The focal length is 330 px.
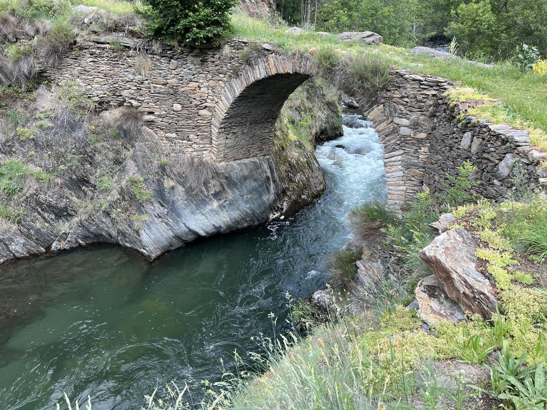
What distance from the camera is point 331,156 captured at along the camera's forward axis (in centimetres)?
1358

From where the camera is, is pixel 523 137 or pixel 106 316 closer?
pixel 523 137

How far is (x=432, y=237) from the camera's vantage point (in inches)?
162

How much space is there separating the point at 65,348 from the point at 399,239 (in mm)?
6219

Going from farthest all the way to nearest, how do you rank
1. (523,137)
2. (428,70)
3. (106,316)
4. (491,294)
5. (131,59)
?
(131,59)
(106,316)
(428,70)
(523,137)
(491,294)

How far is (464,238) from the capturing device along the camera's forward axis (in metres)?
3.03

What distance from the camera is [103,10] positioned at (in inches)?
319

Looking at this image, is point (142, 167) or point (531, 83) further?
point (142, 167)

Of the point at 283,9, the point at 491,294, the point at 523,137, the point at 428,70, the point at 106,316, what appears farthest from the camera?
the point at 283,9

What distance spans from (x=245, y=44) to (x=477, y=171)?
208 inches

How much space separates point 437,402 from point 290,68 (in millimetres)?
6177

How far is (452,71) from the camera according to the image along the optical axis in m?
5.50

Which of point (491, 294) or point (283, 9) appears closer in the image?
point (491, 294)

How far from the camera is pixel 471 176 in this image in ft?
14.3

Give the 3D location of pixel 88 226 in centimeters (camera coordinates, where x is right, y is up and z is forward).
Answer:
(-485, -57, 855)

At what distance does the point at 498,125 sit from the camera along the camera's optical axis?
4105 mm

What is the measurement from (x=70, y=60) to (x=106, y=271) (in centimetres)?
546

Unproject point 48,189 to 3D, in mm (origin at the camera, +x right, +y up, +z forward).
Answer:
(-5810, 394, 8414)

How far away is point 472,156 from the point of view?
4379 mm

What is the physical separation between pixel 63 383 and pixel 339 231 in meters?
7.12

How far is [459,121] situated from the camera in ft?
15.3

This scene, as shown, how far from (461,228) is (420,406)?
183 cm

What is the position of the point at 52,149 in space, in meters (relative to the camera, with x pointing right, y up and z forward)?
(-5.79, 1.46, 8.56)
